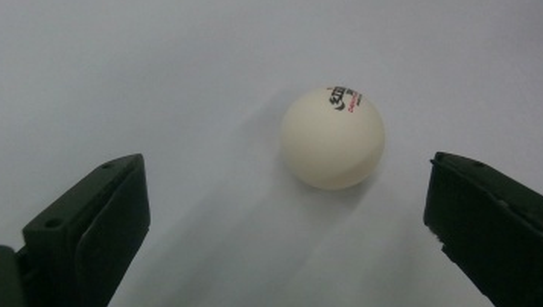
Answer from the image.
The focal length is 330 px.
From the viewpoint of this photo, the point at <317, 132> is 11.3 centimetres away.
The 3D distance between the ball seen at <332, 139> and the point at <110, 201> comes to 7.1 centimetres.
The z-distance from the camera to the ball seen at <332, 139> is 11.2 centimetres.
